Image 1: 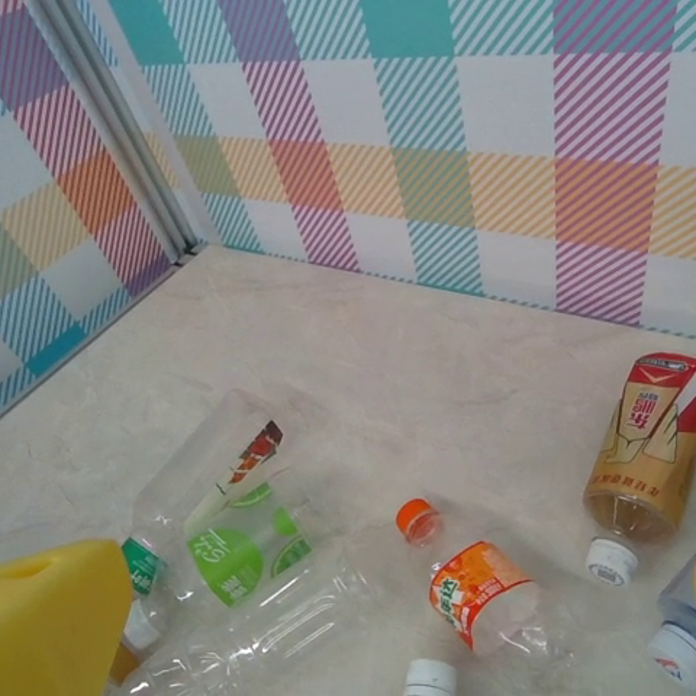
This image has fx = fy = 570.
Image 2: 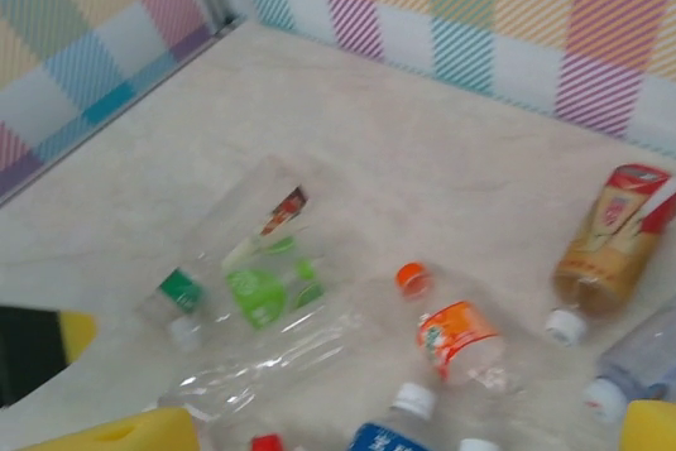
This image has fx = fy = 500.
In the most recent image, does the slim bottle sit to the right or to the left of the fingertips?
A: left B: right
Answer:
B
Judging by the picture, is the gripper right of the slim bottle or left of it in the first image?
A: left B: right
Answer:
A
